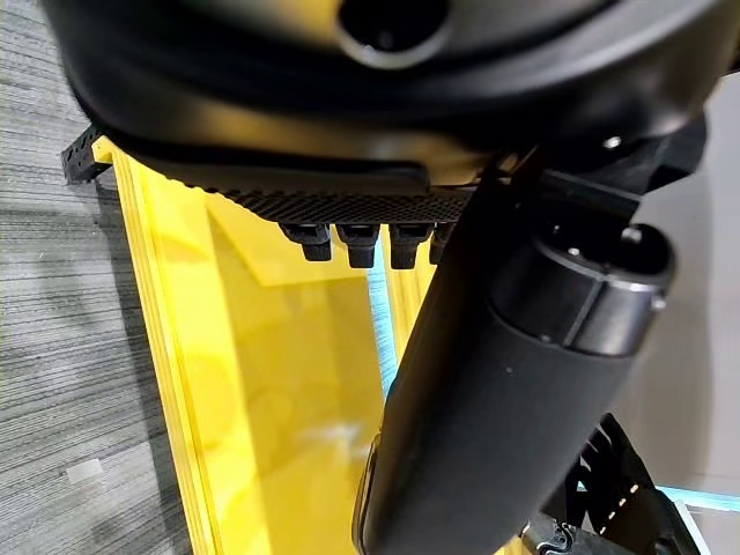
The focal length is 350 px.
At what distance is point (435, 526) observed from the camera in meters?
0.066

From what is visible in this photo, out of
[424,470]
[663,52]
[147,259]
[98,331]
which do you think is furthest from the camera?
[98,331]

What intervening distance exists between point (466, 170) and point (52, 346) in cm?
66.6

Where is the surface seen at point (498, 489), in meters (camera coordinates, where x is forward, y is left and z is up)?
(0.059, -0.019, -0.033)

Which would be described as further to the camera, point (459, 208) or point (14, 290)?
point (14, 290)

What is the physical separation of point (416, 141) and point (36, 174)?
2.257 feet

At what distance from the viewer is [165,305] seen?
39.6 centimetres

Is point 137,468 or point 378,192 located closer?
point 378,192

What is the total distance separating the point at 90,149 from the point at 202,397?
0.347m

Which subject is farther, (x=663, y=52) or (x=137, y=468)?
(x=137, y=468)

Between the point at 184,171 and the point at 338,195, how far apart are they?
0.093 ft

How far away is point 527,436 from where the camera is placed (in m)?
0.053

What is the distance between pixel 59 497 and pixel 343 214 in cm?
68.0

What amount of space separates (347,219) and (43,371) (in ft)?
2.057

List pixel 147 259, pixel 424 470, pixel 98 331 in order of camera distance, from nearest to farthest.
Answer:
1. pixel 424 470
2. pixel 147 259
3. pixel 98 331

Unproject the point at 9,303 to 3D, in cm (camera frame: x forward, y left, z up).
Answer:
(46.2, 50.9, -1.8)

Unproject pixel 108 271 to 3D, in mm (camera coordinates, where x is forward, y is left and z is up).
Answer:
(551, 441, 30)

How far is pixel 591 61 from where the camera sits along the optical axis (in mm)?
38

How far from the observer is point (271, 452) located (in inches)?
19.49

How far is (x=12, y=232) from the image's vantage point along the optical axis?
468 millimetres

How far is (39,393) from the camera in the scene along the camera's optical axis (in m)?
0.479

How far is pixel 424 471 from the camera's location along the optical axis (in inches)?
2.39

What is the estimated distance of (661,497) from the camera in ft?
0.885
